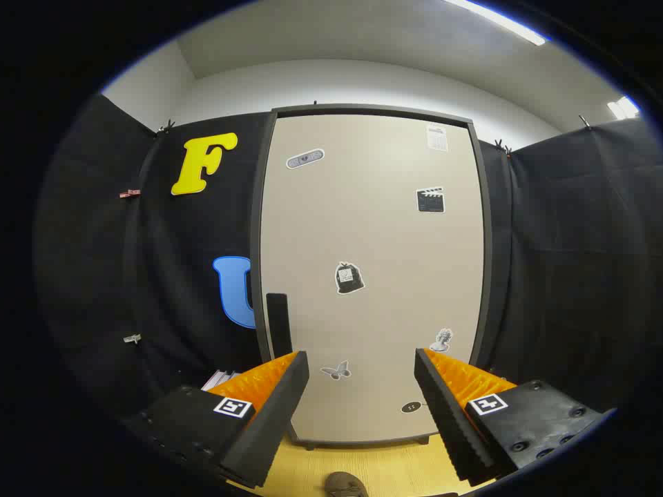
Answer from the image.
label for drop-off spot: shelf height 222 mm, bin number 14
**Depth to the dark vertical handle at (279, 323), please. A rough figure will do. Spell it out.**
thirty centimetres

**From where this photo was taken, how far away is the tall beige shoe cabinet door at (371, 277)? A rough figure will do. Spell it out.**
thirty centimetres

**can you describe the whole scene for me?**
a wide fisheye view shows a tall beige door panel with a dark frame, a dark handle on its left and several stickers on it. black curtains hang on both sides, with a yellow letter f and a blue letter u on the left one. two gripper fingers with orange inner parts reach in from the bottom, above a light wooden floor.

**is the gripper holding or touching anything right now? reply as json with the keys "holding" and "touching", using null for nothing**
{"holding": null, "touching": null}

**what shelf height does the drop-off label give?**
222 mm

